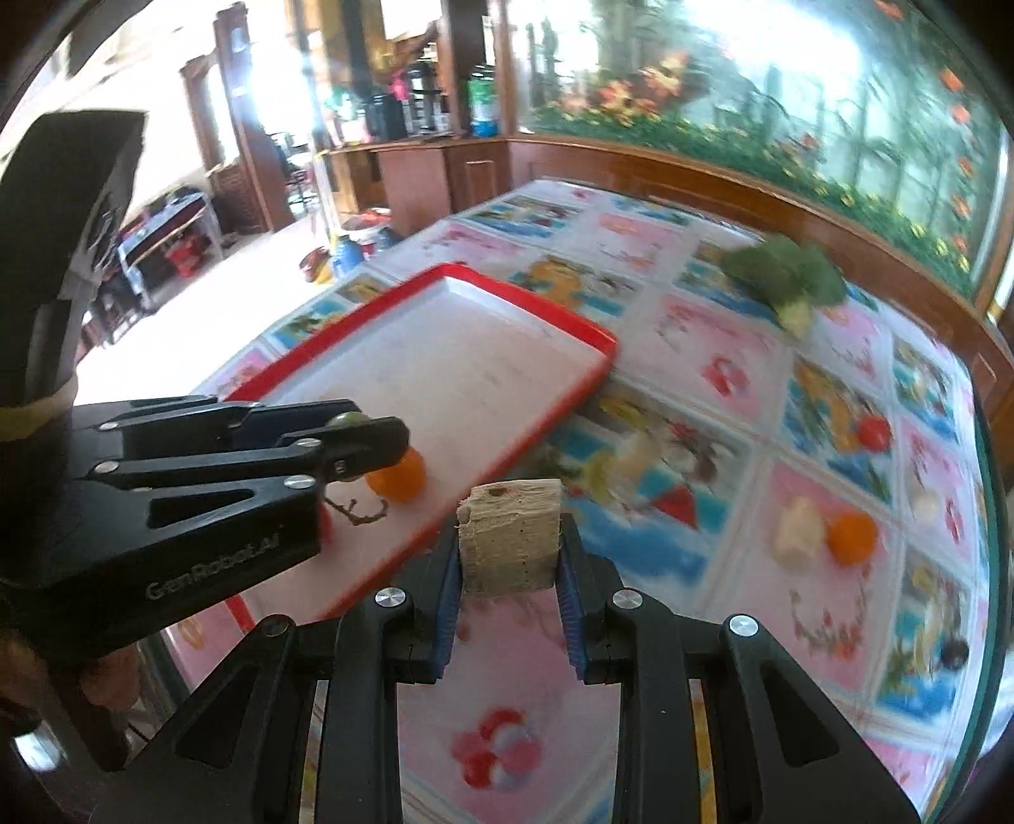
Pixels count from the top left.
The estimated width of the beige chunk seen at [508, 521] is 2.7 cm.
